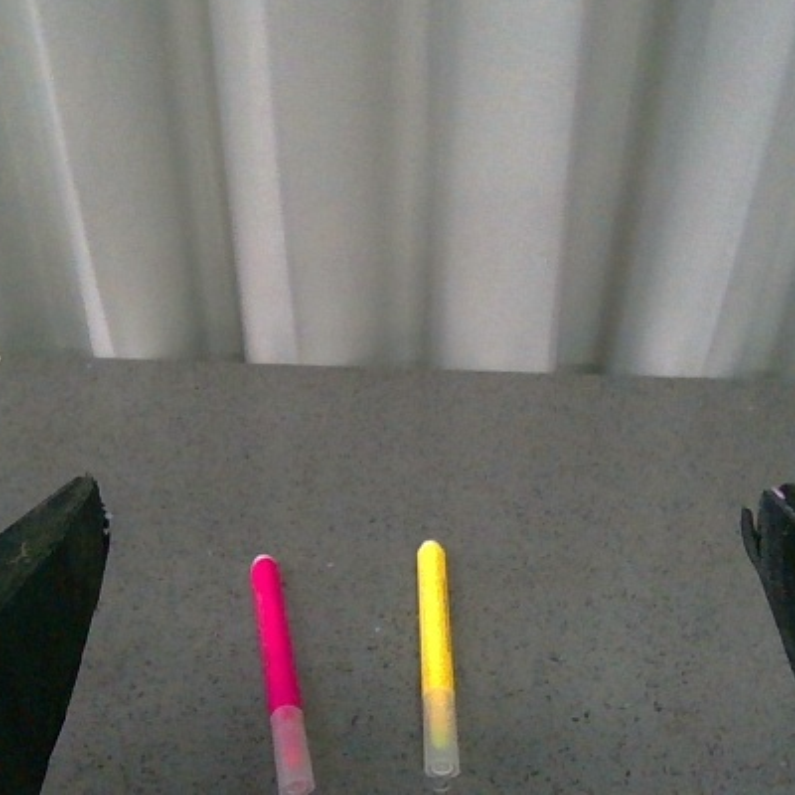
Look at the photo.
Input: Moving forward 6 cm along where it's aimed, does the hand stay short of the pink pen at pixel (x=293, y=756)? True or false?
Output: True.
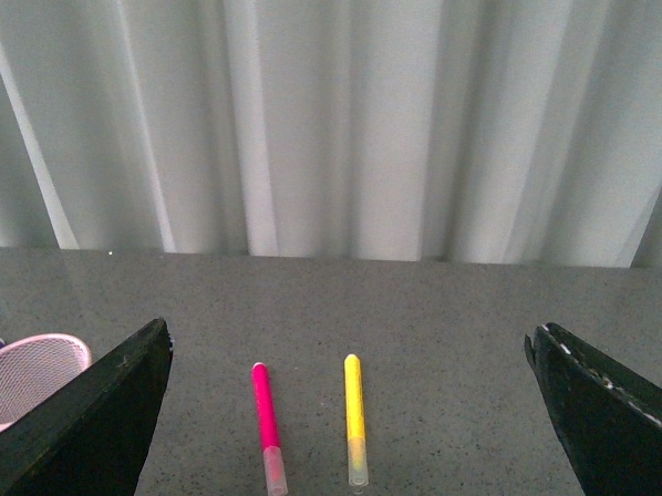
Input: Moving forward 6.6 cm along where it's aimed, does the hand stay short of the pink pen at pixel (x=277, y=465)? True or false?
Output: True.
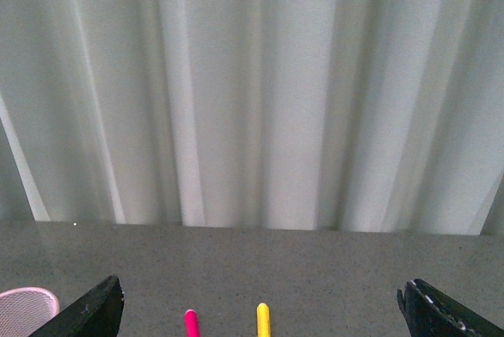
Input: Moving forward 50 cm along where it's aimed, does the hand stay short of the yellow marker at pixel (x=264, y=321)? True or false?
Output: False.
